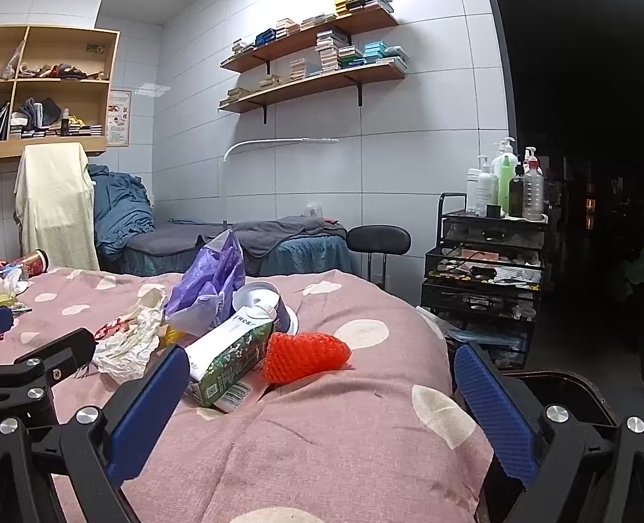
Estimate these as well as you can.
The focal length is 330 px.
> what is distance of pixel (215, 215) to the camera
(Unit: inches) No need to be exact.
~93 inches
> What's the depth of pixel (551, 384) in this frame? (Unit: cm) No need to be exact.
~35 centimeters
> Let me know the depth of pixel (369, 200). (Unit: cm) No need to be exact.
~161 centimeters
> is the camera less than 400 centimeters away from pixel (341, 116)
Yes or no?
Yes
